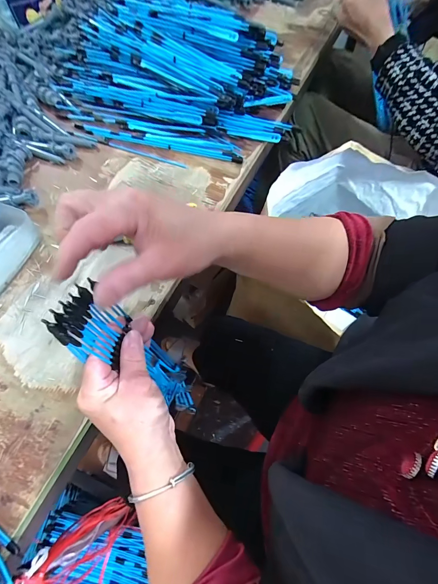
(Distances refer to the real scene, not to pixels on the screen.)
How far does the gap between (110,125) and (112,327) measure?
44.0cm

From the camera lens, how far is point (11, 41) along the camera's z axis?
61.5cm

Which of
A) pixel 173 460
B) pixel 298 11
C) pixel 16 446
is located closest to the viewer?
pixel 173 460

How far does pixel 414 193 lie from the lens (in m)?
0.598

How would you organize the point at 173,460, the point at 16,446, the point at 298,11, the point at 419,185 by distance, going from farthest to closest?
the point at 298,11
the point at 419,185
the point at 16,446
the point at 173,460

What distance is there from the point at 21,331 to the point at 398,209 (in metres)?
0.713

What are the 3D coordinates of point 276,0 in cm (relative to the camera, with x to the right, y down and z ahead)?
(14.6, -70.7, 83.0)

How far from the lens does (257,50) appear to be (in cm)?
50.6

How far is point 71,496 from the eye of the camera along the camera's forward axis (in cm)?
76.7

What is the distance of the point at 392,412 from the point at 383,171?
59.0cm

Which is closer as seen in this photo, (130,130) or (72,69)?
(130,130)

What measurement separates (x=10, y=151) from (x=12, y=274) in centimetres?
21.2

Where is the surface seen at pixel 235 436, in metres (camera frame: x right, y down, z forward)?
(0.063, 0.536, 0.970)

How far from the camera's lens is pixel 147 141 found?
52.0 cm

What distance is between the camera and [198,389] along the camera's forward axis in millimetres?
1046

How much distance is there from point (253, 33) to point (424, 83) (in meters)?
0.283

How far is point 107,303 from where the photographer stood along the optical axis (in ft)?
0.642

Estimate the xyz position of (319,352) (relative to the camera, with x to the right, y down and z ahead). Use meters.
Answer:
(0.178, 0.114, 0.491)

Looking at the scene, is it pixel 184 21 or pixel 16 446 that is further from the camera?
pixel 184 21

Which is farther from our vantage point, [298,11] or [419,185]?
[298,11]

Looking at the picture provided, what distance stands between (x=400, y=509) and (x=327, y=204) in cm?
72.2

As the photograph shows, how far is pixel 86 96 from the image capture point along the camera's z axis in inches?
22.16

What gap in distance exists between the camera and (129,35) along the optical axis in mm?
546
